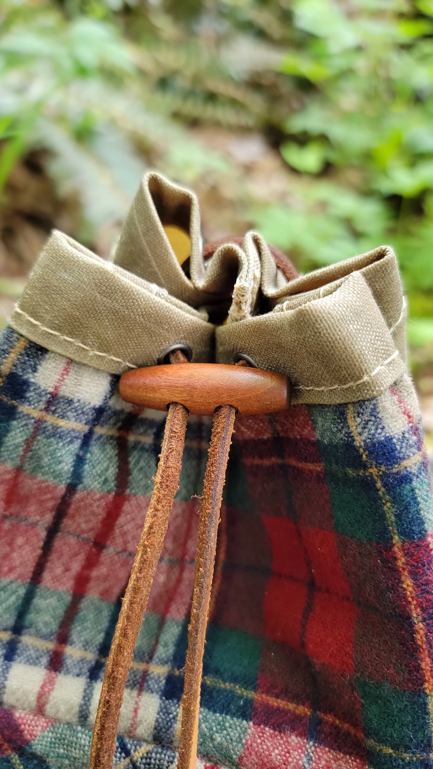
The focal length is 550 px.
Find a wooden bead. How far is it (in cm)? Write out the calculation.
Location: (206, 388)
Edge pixels: (120, 384), (289, 391)
Size in the image = sqrt((289 - 120)**2 + (391 - 384)**2) = 169 px
Actual size ~ 4.0 cm
Distance from the camera = focal length * actual size / size in the image = 550 * 4.0 / 169 = 13.0 cm
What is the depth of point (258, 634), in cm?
15.1
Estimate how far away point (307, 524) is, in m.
0.142
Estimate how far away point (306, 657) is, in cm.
14.4
